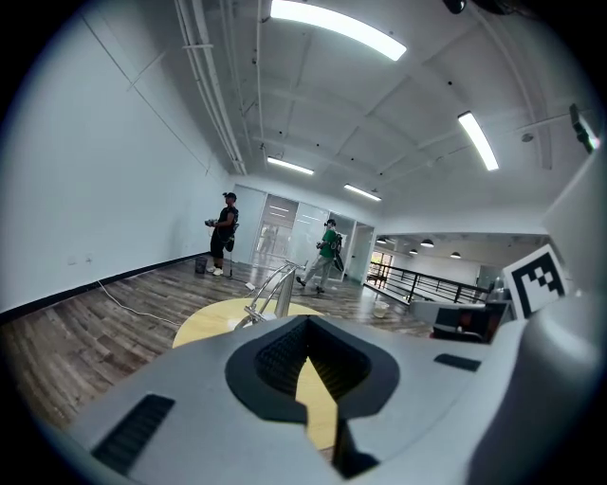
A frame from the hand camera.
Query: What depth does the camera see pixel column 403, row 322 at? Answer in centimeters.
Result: 235.4
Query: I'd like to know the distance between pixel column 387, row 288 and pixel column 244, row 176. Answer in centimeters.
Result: 655.0
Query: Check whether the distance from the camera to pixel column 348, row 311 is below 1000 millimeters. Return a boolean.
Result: false
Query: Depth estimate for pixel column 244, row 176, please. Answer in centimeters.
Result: 434.9
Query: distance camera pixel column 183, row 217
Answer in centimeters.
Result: 243.2
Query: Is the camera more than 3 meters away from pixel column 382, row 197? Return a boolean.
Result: true
